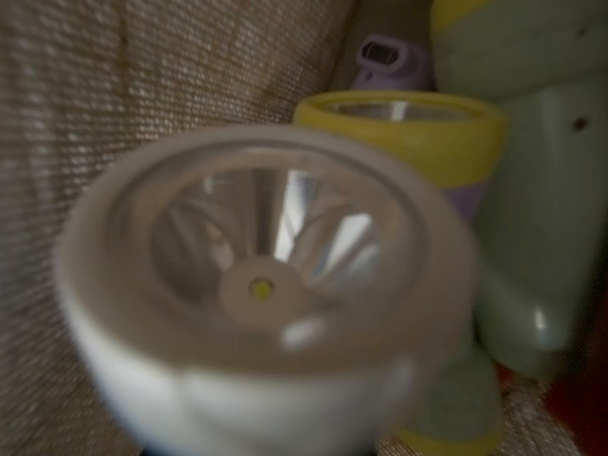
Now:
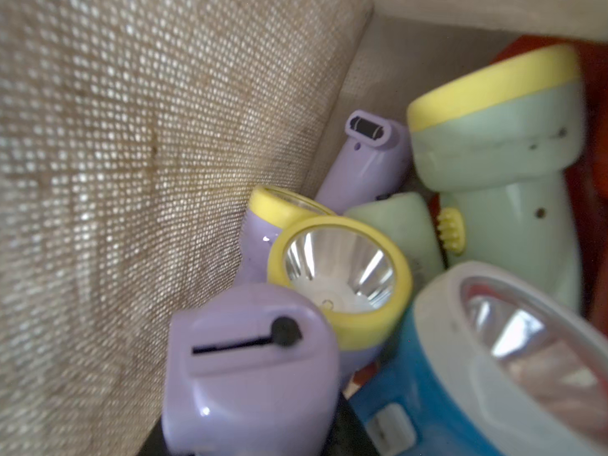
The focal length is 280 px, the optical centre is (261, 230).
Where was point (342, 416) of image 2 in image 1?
moved
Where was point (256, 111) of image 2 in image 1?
[256, 25]
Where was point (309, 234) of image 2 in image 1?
moved
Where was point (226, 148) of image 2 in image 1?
[220, 67]
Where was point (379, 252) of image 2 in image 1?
moved
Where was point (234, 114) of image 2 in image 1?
[228, 23]
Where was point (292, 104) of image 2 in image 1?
[300, 25]
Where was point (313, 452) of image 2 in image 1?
moved
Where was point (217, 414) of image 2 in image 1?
moved
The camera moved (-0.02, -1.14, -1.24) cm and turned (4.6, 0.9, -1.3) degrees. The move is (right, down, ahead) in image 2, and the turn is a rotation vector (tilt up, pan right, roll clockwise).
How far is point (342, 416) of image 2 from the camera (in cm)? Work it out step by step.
Same point in image 1: it moved, so can't triangulate
Depth by eye ≈ 6.8 cm
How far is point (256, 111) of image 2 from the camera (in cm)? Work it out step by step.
Same point in image 1: (256, 25)
Lens distortion: small, but non-square pixels can throw off triangulation
Depth by eye ≈ 10.7 cm
